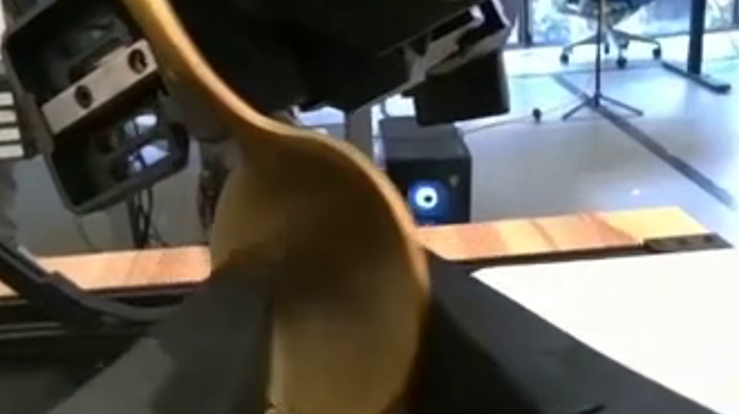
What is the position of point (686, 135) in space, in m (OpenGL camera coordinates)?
(1.410, 0.331, -3.453)

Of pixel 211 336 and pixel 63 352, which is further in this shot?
pixel 63 352

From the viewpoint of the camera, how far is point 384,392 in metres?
0.093

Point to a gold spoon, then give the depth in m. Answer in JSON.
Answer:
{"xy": [236, 115], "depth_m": 0.092}

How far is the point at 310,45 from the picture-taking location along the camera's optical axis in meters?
0.144

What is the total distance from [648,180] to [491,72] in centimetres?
291.2

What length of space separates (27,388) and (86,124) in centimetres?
40.7

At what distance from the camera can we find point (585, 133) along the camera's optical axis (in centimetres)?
357.5

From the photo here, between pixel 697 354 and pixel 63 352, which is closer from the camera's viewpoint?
pixel 697 354

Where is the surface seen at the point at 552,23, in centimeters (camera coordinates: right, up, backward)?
(105.5, 108.3, -436.6)

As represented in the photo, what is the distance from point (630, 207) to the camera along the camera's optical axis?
274.4cm

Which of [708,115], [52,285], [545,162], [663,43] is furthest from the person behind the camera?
[663,43]

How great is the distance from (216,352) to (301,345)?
2.8 centimetres

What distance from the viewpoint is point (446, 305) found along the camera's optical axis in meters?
0.087

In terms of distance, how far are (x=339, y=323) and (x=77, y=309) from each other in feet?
1.697

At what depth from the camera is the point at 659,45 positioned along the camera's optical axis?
439.0cm

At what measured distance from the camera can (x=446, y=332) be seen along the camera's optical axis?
0.085 metres

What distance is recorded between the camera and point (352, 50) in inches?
5.74
